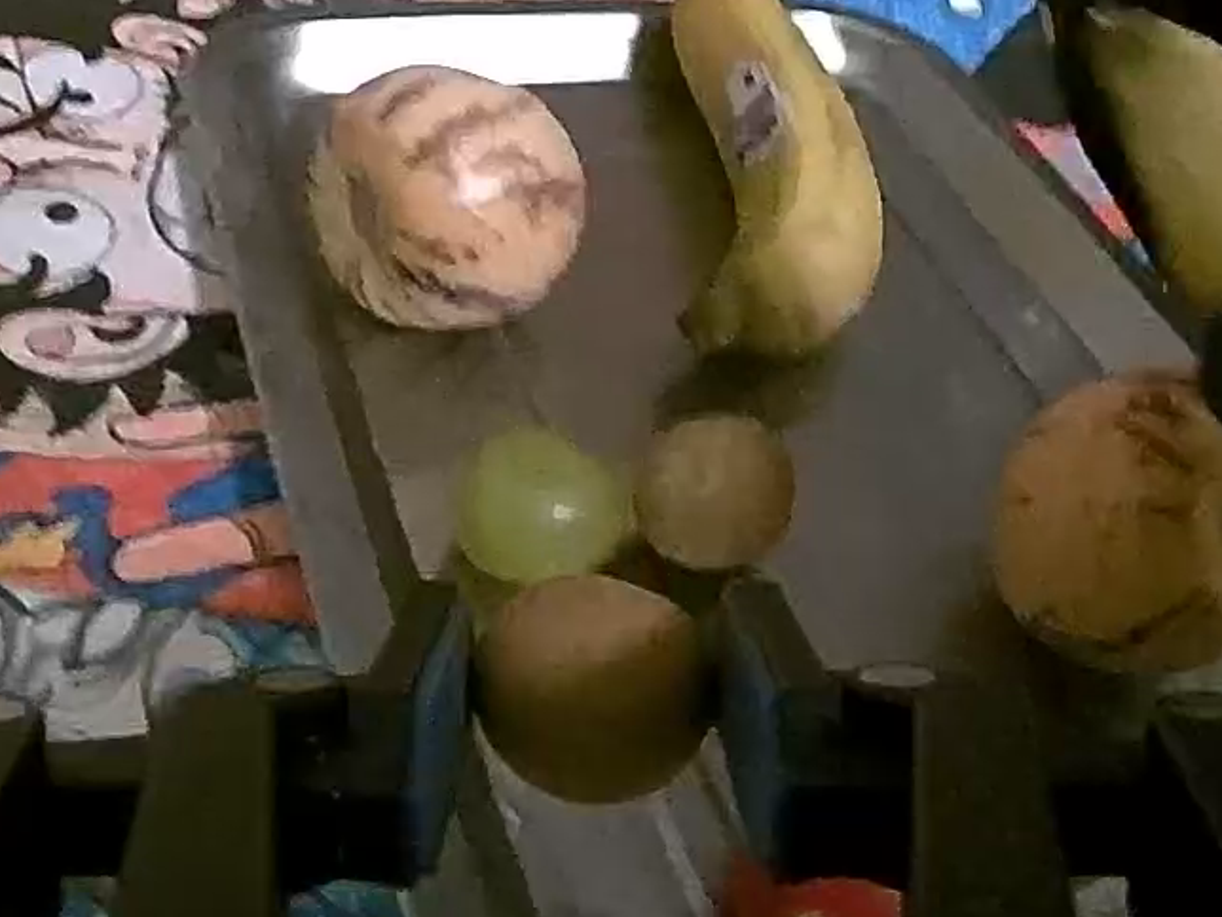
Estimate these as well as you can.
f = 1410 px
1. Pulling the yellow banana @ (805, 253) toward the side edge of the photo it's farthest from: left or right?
Left.
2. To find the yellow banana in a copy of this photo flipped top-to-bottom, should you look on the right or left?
Right.
